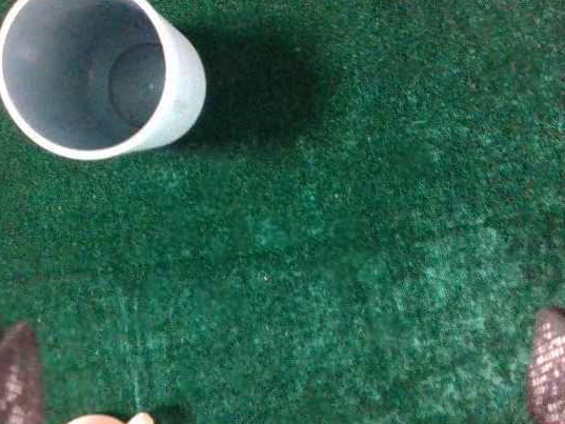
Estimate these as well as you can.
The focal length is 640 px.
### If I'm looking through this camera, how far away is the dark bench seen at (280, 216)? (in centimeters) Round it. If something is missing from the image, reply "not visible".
not visible

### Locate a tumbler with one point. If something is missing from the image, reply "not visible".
(97, 63)

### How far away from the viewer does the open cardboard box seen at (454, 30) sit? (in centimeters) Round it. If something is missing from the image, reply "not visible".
not visible

